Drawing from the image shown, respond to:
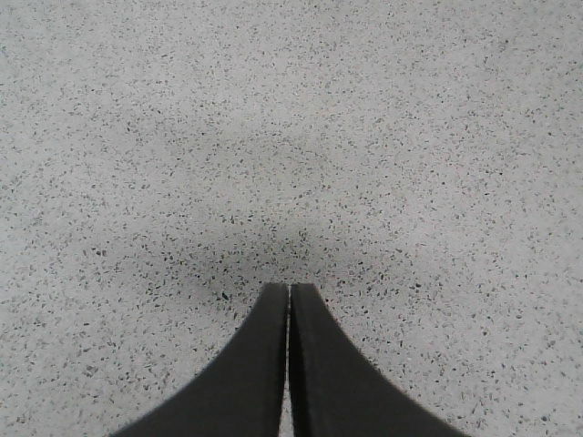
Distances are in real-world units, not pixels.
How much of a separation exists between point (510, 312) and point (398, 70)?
0.629 feet

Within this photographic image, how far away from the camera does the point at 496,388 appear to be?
25.6cm

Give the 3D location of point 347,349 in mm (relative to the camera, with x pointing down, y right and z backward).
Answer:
(26, 11, -82)

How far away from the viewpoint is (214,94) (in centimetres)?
33.9

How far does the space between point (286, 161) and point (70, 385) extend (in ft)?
0.62

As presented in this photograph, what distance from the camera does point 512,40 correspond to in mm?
361

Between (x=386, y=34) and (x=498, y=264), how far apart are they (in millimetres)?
199

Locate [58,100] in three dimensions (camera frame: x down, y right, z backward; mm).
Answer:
(-80, -170, -335)

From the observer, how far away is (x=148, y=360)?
0.26 meters

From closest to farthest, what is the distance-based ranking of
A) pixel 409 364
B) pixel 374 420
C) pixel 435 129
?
pixel 374 420 < pixel 409 364 < pixel 435 129

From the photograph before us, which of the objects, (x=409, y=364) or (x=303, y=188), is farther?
(x=303, y=188)

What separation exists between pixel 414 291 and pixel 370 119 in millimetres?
129

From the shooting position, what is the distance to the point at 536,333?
10.56 inches

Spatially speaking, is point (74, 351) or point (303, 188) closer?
point (74, 351)

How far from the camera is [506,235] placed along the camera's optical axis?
0.29m

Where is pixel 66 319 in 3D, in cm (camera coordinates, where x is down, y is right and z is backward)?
(6.6, -13.3, -27.1)

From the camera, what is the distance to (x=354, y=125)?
328 millimetres

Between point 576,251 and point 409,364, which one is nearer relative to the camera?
point 409,364

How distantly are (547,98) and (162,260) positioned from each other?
0.988 feet

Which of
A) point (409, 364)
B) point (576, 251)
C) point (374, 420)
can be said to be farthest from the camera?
point (576, 251)

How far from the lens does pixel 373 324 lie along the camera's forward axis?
27.0 centimetres

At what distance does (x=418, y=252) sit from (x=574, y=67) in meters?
0.20

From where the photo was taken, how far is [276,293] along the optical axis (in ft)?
0.35
